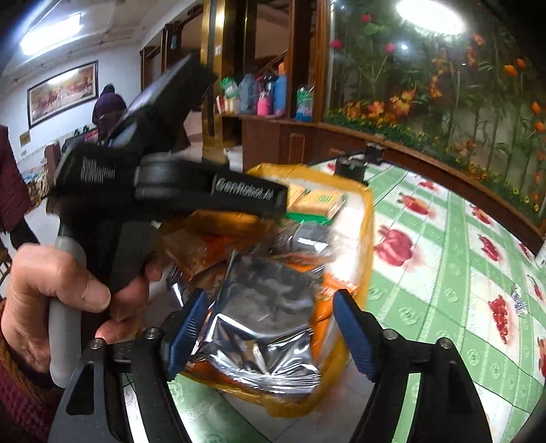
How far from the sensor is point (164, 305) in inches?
6.28

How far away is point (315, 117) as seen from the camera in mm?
1284

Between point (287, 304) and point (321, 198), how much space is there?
18.1cm

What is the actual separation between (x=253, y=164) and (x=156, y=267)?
5.583 ft

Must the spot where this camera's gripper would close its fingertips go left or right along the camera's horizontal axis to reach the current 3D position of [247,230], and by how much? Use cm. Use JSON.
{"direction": "left", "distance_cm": 2.0}

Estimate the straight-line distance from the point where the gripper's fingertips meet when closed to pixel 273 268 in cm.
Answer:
1.6

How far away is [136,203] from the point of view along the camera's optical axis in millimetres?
74

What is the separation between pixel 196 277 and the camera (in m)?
0.165

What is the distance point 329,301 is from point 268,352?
2.75 inches

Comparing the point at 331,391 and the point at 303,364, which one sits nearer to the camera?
the point at 303,364

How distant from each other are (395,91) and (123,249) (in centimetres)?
144.0

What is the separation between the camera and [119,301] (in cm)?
8.9

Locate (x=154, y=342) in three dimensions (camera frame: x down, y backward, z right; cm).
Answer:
(4.1, -6.3, -4.4)

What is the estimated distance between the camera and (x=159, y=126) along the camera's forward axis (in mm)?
83

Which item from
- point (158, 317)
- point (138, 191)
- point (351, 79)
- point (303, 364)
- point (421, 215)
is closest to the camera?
point (138, 191)

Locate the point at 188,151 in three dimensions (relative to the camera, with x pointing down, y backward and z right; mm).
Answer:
(-1456, -3232, -1407)

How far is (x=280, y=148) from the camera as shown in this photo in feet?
4.712

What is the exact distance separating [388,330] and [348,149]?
139.8cm

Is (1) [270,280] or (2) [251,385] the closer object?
(2) [251,385]

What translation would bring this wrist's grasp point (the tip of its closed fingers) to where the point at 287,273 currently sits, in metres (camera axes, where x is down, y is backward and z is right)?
(-0.011, -0.005, 0.010)

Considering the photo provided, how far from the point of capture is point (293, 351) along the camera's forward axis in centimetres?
9.8

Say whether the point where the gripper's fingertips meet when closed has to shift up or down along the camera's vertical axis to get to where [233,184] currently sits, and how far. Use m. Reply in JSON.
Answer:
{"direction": "up", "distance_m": 0.061}

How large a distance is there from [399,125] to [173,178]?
1.393 m

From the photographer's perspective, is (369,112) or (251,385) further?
(369,112)

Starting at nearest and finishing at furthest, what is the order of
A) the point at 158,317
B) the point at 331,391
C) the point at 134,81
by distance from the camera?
the point at 331,391 < the point at 158,317 < the point at 134,81

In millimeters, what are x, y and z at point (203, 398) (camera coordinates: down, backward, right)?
(115, -109, -47)

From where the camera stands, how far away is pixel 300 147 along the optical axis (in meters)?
1.423
